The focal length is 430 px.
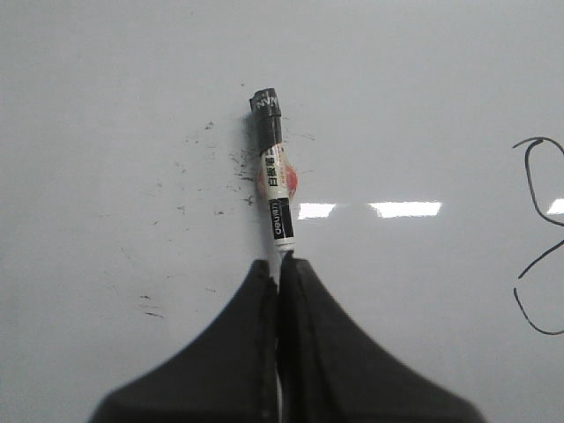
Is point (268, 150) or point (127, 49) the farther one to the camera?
point (127, 49)

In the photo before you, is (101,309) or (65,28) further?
(65,28)

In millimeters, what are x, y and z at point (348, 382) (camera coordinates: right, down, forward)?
(10, 28, 64)

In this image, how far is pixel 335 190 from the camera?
1.082 ft

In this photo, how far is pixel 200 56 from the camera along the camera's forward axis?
0.339 m

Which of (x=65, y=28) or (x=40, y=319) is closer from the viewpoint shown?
(x=40, y=319)

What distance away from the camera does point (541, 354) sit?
0.319 m

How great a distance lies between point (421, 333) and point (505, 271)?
78 millimetres

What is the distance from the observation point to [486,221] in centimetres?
32.9

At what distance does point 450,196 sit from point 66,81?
30.7 cm

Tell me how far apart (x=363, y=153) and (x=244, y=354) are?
0.905ft

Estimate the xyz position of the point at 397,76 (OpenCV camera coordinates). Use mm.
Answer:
(90, -91, 341)

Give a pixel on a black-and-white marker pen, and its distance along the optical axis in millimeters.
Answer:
(272,189), 303 millimeters

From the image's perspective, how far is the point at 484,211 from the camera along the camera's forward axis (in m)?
0.330

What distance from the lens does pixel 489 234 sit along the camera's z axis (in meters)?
0.328

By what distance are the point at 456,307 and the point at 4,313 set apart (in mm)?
330

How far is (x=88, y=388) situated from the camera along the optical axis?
1.026 feet

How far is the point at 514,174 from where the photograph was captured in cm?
33.4
